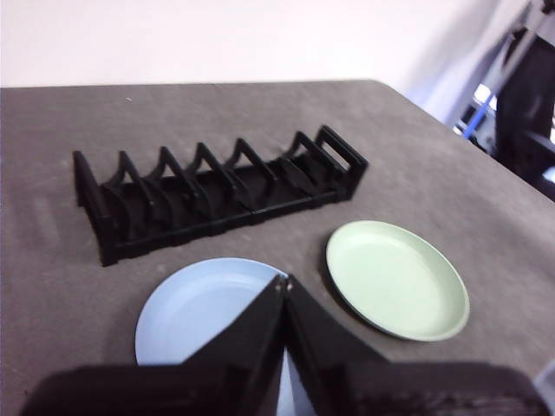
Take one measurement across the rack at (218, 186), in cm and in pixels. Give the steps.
Physical size ≈ 40.3 cm
Opposite edges: (85, 209), (359, 181)
Apparent size = √((359 - 85)² + (209 - 181)²) = 275 px
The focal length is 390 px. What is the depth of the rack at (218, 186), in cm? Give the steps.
Depth = focal length · physical size / apparent size = 390 · 40.3 / 275 = 57.2 cm
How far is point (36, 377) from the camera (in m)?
0.346
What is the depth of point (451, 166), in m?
0.867
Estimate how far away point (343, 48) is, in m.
1.022
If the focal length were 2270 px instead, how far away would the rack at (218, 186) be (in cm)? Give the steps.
Depth = focal length · physical size / apparent size = 2270 · 40.3 / 275 = 332.7 cm
